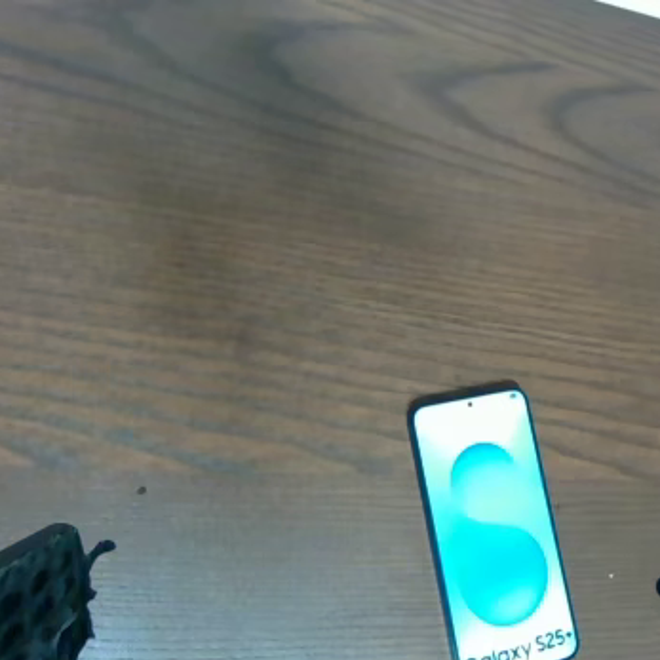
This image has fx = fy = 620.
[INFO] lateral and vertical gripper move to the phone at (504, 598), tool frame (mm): right 69, down 207
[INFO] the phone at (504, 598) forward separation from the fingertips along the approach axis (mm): 175
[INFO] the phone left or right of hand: right
